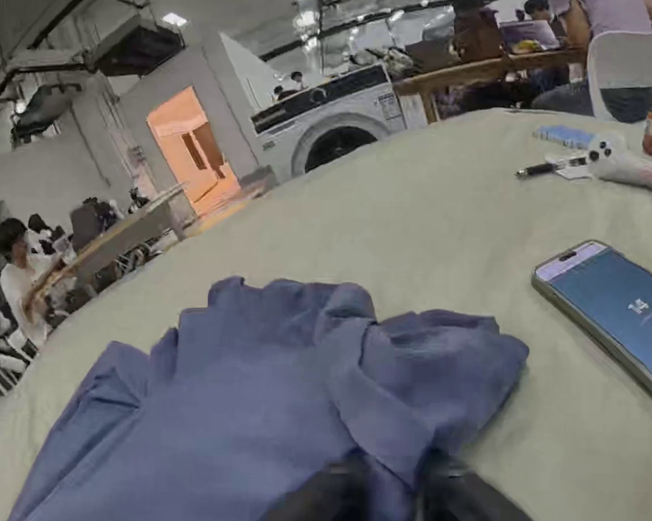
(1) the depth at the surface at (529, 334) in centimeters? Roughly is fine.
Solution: 16 cm
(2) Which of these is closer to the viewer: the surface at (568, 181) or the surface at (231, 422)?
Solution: The surface at (231, 422)
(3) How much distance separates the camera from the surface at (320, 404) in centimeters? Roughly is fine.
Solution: 13 cm
